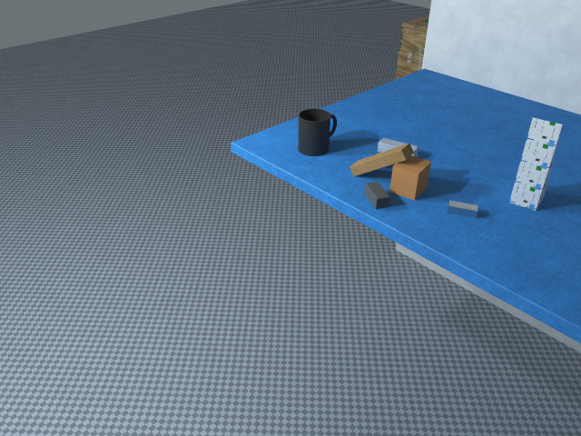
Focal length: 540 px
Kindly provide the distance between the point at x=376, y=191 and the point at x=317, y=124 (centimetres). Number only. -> 25.1
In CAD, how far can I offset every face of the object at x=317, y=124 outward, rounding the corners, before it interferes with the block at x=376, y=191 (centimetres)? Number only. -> 20.3
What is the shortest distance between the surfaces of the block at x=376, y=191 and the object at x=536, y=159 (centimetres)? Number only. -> 26.9
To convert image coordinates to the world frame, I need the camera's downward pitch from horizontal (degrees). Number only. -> 34
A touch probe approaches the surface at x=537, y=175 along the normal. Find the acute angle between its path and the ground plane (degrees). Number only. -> 0
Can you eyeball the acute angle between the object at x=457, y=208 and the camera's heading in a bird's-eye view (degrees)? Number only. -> 70
